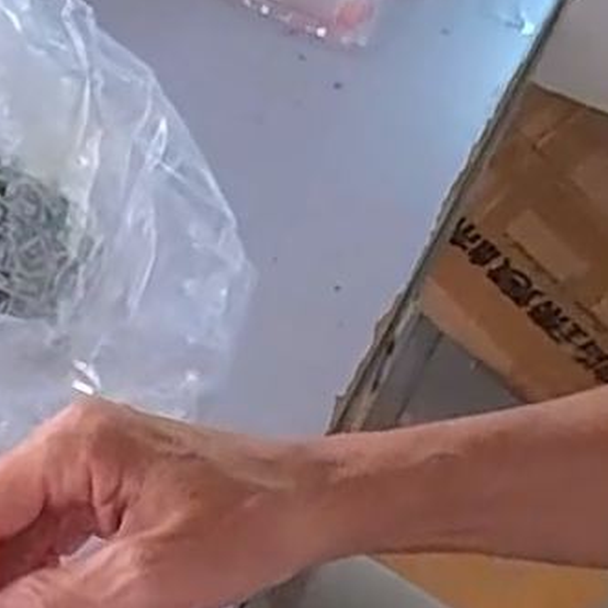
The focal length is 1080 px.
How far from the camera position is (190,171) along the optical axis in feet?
1.63

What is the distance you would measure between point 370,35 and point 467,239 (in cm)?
57.5

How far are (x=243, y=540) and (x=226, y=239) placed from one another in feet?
0.61

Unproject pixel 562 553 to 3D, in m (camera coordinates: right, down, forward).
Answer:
(0.095, 0.092, 0.400)

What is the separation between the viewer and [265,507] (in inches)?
13.11

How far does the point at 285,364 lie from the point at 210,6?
0.26 meters

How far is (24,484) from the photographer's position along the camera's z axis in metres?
0.33

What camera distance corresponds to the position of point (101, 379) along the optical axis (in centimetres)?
43.9

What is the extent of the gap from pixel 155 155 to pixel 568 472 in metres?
0.23

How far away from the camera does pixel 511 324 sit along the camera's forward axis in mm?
1266

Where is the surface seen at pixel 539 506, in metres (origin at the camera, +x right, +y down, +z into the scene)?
(0.082, 0.071, 0.381)

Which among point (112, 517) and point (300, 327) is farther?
point (300, 327)

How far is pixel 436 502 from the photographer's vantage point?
364 millimetres

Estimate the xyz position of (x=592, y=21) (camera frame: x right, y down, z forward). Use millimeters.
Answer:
(224, -220, 853)

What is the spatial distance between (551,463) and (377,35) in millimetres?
363

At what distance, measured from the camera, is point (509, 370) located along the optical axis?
4.335 ft

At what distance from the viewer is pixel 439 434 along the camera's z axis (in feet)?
1.21

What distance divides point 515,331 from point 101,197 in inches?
33.14

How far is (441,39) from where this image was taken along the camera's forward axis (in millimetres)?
671
